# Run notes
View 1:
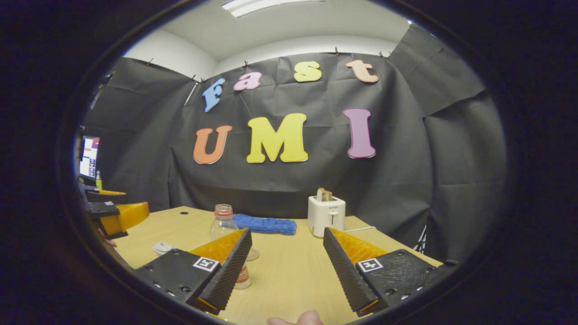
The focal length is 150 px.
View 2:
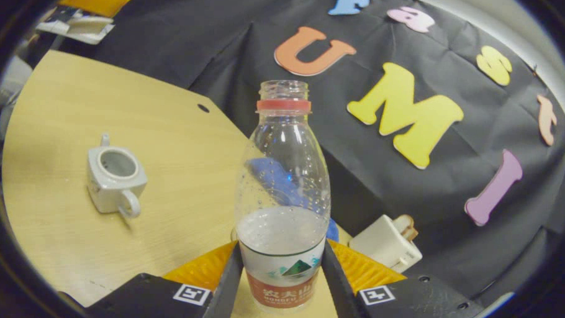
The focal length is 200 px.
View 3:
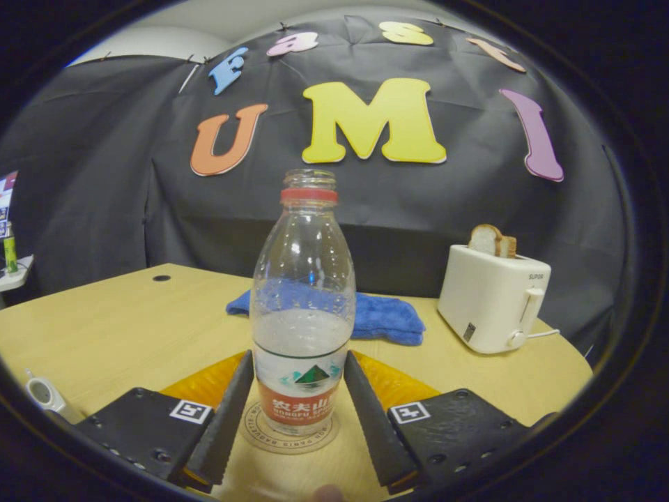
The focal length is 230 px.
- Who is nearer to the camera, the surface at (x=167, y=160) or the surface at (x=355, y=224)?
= surface at (x=355, y=224)
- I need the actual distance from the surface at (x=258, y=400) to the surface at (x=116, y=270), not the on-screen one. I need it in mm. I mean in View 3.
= 931
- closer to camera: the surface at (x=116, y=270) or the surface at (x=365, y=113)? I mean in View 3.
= surface at (x=365, y=113)
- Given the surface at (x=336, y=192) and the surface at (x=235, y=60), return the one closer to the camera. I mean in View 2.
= surface at (x=336, y=192)
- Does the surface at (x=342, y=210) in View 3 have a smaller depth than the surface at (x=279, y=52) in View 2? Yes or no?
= yes
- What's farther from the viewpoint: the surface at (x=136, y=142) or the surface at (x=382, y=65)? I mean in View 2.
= surface at (x=382, y=65)
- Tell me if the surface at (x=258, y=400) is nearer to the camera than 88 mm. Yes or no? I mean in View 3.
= no
